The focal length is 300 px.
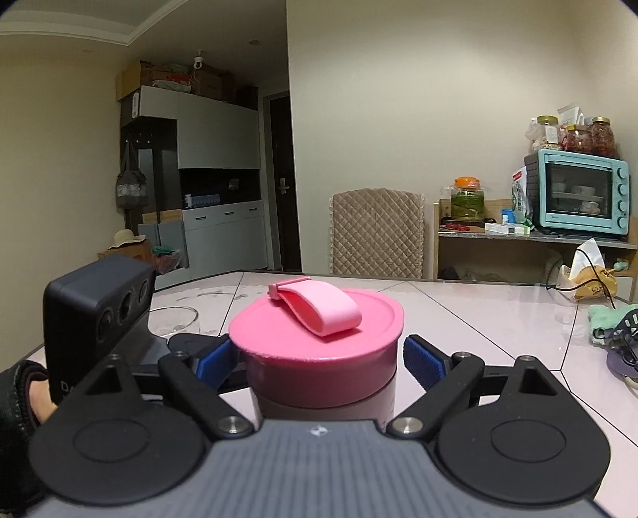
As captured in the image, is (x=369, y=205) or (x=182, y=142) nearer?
(x=369, y=205)

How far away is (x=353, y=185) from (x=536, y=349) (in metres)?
1.23

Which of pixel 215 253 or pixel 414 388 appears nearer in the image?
pixel 414 388

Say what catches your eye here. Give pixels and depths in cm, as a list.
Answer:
- pink cap (317, 351): 11.3 cm

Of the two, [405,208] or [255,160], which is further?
[255,160]

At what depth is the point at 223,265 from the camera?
2.71 m

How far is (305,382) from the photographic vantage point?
0.11 m

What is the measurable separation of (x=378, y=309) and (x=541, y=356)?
0.30m

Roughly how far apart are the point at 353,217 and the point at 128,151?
2.00 meters

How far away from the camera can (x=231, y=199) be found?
304.3 centimetres

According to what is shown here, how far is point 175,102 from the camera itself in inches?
78.56

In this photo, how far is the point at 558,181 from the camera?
79.5 centimetres

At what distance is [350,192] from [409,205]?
10.62 inches

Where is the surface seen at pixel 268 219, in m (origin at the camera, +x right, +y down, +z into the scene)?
(-0.584, -0.561, 3.280)

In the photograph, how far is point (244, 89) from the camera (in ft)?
9.40

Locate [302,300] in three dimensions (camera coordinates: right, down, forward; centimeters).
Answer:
(-0.8, 1.4, 13.8)

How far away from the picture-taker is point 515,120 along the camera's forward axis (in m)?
0.99

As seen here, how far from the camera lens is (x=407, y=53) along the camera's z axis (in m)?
1.12
